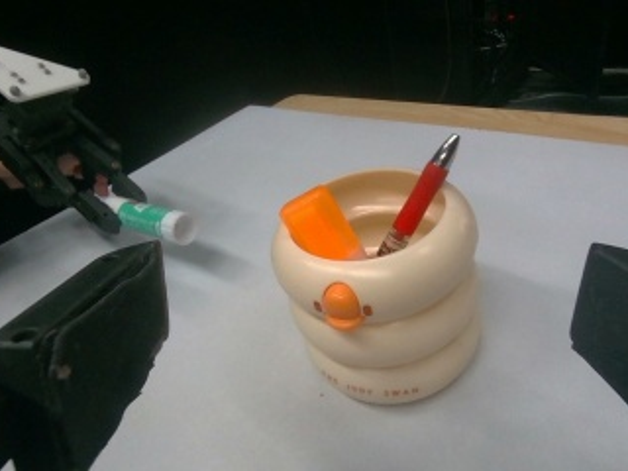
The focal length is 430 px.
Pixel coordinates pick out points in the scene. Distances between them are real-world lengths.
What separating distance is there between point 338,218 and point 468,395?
0.118 metres

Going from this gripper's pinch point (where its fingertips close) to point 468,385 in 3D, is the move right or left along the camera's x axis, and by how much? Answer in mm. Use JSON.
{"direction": "right", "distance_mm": 72}

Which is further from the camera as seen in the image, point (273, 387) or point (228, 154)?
point (228, 154)

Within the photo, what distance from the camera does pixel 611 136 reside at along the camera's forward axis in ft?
1.362

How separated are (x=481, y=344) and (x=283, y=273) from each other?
130 millimetres

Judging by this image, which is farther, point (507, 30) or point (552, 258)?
point (507, 30)

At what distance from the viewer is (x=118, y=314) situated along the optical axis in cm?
7.2

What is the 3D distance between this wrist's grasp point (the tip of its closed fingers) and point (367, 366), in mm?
107

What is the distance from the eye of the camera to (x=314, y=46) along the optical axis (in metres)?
1.663

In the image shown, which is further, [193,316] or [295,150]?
[295,150]

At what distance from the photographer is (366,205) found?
0.832 feet

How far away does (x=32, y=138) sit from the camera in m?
0.360

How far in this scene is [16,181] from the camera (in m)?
0.402

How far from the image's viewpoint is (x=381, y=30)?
1572 millimetres

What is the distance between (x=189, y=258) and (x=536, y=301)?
0.286m

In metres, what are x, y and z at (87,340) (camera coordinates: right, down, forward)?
(-0.034, 0.016, 0.065)

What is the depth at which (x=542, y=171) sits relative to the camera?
1.197 ft

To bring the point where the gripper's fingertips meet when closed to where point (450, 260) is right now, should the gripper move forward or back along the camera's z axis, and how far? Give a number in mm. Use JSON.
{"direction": "forward", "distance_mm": 70}

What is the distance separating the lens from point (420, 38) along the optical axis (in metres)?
1.503

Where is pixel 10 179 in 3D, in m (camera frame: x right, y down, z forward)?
(-0.281, -0.052, 0.401)

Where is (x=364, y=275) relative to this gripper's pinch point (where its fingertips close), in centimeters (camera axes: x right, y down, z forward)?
(0.9, 1.0, 6.4)

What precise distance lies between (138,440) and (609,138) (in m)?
0.482

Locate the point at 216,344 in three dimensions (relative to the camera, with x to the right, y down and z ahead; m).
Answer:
(-0.068, 0.076, 0.300)

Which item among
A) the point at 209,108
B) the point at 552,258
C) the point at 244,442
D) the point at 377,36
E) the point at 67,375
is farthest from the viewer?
the point at 377,36

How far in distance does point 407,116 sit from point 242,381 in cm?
42.9

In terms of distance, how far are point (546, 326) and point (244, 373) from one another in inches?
7.31

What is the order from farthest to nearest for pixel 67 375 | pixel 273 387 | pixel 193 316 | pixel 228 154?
1. pixel 228 154
2. pixel 193 316
3. pixel 273 387
4. pixel 67 375
